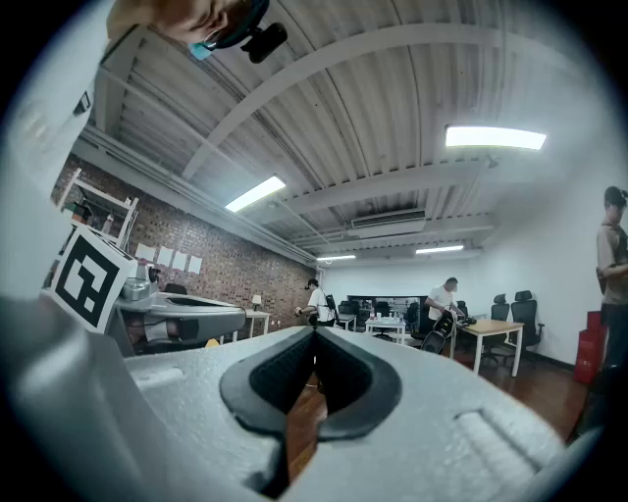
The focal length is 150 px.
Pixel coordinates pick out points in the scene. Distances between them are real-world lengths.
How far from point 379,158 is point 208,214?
3.00m

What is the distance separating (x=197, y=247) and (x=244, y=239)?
1.07m

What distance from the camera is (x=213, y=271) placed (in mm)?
2436

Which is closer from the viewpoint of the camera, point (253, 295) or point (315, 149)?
point (315, 149)

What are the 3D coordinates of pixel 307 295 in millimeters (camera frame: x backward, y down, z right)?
(-5126, 1641, -354)

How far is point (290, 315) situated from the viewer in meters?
4.25

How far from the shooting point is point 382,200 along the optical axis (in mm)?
2518

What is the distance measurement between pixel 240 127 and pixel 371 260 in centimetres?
445.8

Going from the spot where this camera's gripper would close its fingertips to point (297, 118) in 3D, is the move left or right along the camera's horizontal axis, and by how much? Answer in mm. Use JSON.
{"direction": "left", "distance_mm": 211}

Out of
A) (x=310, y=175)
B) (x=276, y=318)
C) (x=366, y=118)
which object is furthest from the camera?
(x=276, y=318)

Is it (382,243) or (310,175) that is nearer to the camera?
(310,175)

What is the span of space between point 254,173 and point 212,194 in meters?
1.17

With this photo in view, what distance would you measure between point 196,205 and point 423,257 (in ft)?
18.50

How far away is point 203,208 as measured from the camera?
89.49 inches

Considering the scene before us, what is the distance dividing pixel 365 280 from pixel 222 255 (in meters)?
4.39

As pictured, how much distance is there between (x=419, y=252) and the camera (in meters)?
3.20

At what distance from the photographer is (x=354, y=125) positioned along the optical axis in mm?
1329

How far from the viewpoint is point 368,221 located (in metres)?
2.73

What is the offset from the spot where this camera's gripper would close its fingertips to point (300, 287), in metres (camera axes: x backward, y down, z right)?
(-4.713, 1.219, -0.554)

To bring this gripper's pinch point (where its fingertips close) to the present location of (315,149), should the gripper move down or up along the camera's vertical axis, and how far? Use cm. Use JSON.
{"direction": "up", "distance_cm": 136.2}

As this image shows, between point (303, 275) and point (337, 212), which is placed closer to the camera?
point (337, 212)

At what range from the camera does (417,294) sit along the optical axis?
407.1cm

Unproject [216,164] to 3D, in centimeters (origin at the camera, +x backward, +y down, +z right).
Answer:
(-180.9, -131.5, -155.0)

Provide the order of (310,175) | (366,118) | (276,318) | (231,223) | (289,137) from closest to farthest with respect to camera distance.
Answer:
(366,118)
(289,137)
(310,175)
(231,223)
(276,318)

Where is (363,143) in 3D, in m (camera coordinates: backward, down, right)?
(-1.535, -1.306, 0.564)

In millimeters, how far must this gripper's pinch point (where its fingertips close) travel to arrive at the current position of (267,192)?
1820

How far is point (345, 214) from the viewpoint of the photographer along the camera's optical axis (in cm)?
308.3
